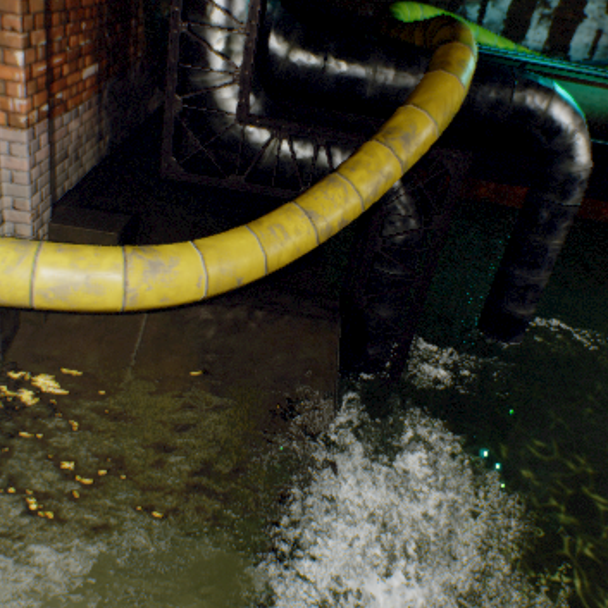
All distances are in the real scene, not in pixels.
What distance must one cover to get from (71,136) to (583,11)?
12.4 m

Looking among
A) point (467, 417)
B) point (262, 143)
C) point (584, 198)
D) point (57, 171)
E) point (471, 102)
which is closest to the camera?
point (57, 171)

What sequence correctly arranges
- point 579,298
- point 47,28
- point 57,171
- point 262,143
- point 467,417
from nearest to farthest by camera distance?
1. point 47,28
2. point 57,171
3. point 262,143
4. point 467,417
5. point 579,298

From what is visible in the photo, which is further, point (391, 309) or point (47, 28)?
point (391, 309)

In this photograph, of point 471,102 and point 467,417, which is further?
point 467,417

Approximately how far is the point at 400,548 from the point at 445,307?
611 centimetres

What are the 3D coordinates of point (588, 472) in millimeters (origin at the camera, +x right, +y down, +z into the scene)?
(5751, 3339, 11537)

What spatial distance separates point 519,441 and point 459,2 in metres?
9.69

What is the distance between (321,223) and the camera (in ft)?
13.3

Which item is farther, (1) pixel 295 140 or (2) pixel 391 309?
(2) pixel 391 309

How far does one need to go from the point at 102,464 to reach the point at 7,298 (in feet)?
3.62

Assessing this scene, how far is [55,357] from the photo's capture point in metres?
3.86

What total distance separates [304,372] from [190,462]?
105 cm

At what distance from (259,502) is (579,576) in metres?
8.43

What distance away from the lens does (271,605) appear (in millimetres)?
3249

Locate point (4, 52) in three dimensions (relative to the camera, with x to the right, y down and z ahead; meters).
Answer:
(-1.73, -1.46, 3.06)

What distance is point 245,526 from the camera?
3.57 meters

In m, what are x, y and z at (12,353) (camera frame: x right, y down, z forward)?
(-1.98, 0.32, 3.82)

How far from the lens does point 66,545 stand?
304 centimetres

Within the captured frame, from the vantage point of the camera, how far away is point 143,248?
350 cm

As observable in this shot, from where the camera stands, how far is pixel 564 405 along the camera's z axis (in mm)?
12798

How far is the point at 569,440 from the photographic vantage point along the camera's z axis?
1209 centimetres

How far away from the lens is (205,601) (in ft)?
10.2
